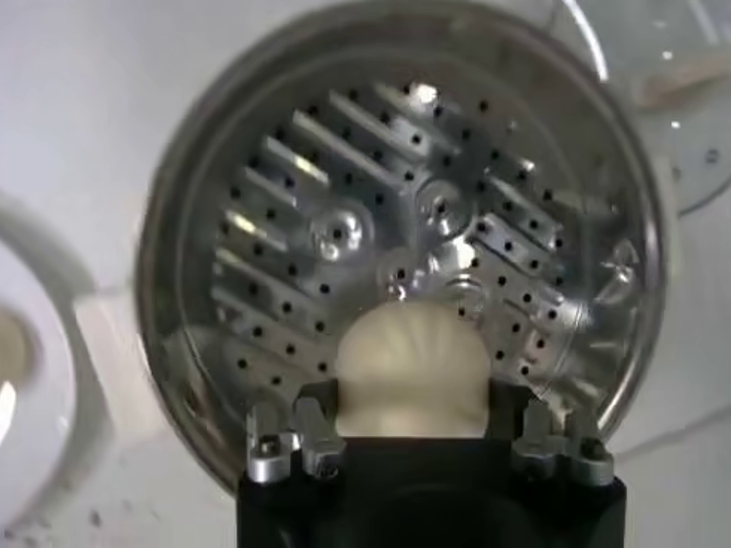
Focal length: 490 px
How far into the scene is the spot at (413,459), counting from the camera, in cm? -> Somewhere near 15.3 cm.
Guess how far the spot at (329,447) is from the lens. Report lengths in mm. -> It's 150 mm away.
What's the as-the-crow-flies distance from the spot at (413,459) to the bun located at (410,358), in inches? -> The distance is about 2.5 in.
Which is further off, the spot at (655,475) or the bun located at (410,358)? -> I'd go with the spot at (655,475).
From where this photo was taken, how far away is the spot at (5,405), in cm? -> Depth: 42.2 cm.
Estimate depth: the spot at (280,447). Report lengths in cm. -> About 15.1 cm.
